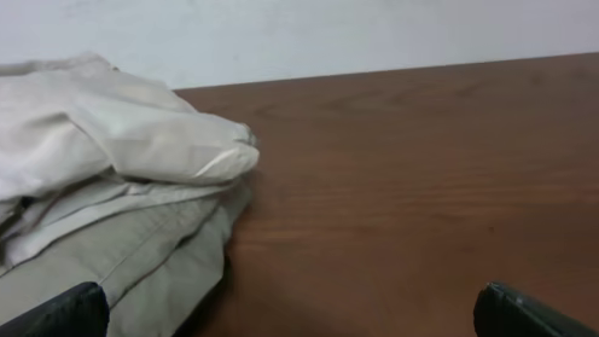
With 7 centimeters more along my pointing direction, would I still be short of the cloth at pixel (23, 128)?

yes

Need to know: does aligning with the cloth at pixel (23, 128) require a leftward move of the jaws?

yes

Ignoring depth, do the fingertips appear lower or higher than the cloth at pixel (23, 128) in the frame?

lower

